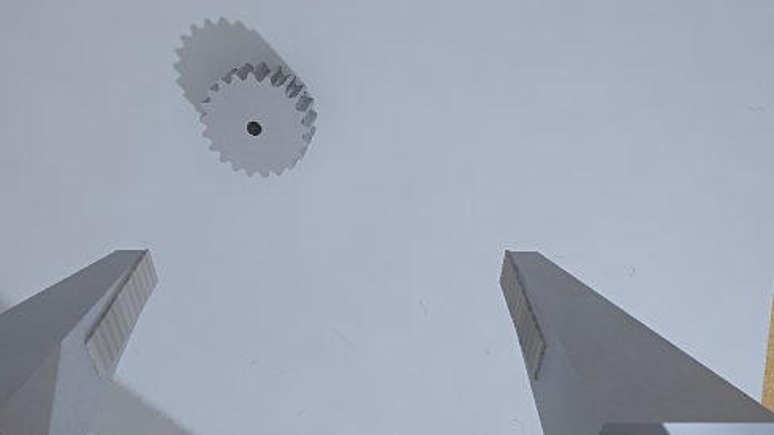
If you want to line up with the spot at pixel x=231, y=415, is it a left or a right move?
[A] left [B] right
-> [A]
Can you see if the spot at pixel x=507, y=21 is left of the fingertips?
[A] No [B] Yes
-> [A]
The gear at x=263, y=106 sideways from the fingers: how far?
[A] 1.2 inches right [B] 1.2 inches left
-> [B]
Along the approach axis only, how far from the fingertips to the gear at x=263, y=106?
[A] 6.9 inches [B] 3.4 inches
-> [B]
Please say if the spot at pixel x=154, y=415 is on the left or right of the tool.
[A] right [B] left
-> [B]
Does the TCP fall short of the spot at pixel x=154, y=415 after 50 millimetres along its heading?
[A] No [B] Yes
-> [B]
